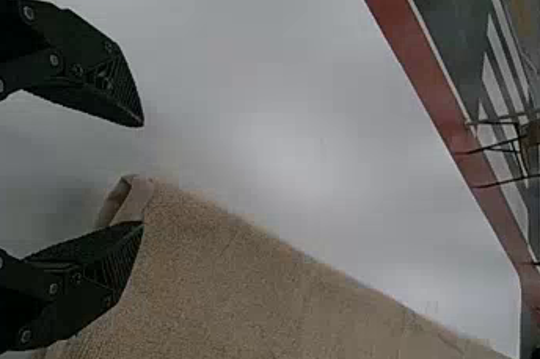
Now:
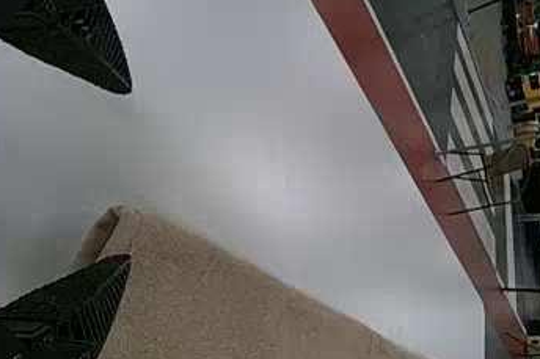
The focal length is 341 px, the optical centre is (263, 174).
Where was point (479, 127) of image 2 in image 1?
[513, 95]
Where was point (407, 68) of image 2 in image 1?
[435, 34]
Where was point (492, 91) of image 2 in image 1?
[528, 55]
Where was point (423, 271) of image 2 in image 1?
[457, 246]
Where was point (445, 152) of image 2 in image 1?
[476, 123]
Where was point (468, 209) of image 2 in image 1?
[500, 181]
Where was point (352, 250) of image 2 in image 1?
[384, 223]
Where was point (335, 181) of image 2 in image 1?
[365, 150]
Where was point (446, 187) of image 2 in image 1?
[477, 159]
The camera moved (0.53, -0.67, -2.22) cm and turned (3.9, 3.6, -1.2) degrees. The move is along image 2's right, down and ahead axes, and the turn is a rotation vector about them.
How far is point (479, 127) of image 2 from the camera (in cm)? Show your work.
In image 1: (513, 95)
Lens distortion: small
Without the rotation = (513, 95) rotated by (-3.9, -3.6, 1.2) degrees = (480, 127)
Disparity in x = 480 − 479 = 1 px, too small to triangulate
Depth by eye ≈ 550.0 cm
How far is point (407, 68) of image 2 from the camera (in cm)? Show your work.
In image 1: (435, 34)
Lens distortion: small
Without the rotation = (435, 34) rotated by (-3.9, -3.6, 1.2) degrees = (408, 67)
Disparity in x = 408 − 407 = 1 px, too small to triangulate
Depth by eye ≈ 331.7 cm
